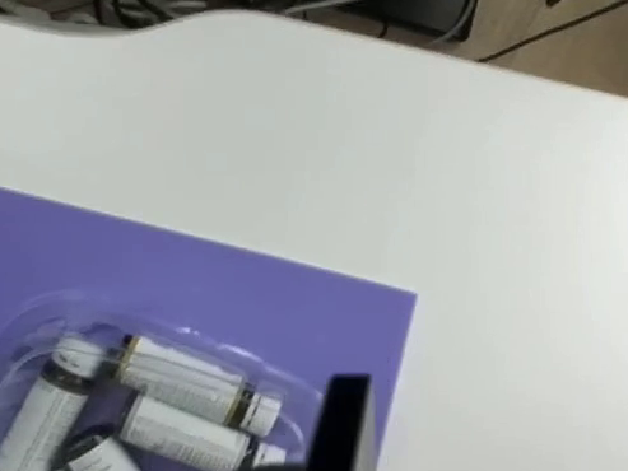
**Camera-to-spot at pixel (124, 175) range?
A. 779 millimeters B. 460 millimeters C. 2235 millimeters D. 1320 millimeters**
B

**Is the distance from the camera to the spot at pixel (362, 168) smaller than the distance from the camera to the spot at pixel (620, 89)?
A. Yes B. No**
A

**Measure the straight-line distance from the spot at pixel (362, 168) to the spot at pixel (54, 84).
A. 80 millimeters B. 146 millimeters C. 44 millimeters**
B

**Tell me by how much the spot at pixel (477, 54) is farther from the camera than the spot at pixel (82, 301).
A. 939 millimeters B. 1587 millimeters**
A

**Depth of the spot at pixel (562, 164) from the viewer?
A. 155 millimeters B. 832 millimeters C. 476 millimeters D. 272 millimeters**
C

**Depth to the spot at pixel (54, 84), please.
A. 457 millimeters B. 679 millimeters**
A

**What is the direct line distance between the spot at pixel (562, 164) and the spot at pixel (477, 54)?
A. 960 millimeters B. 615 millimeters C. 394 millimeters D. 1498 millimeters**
A

